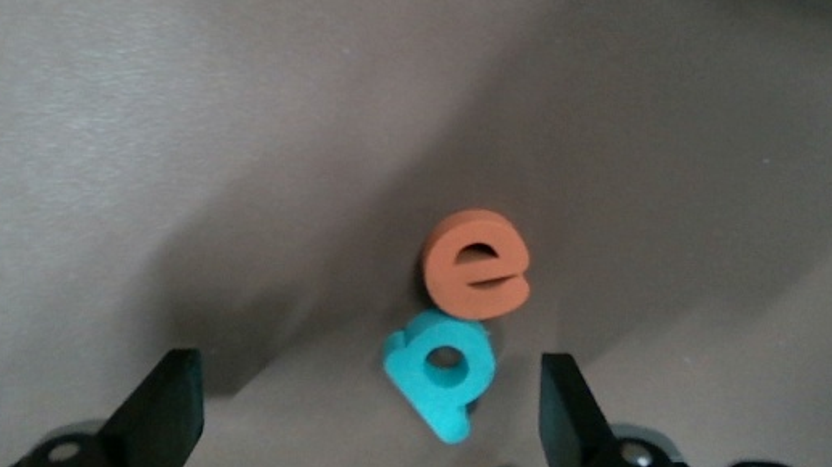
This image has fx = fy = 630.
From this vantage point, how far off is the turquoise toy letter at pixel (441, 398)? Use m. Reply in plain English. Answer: Its depth is about 0.154 m.
